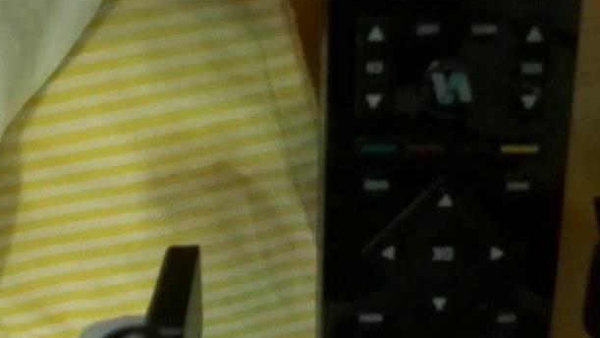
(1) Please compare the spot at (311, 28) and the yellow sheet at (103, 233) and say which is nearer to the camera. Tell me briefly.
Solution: The closer one is the spot at (311, 28).
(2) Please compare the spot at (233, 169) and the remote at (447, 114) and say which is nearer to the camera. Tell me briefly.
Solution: The closer one is the remote at (447, 114).
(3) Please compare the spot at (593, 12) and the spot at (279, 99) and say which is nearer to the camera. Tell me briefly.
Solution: The closer one is the spot at (279, 99).
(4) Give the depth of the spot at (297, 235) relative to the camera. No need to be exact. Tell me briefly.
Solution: The camera is 0.30 metres from the spot at (297, 235).
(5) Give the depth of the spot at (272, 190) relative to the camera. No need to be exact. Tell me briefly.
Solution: Maybe 0.30 metres.
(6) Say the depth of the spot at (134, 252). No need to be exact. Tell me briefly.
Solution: I'd estimate 0.29 metres.
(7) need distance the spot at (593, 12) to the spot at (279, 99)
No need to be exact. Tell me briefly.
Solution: About 0.99 metres, straight-line.
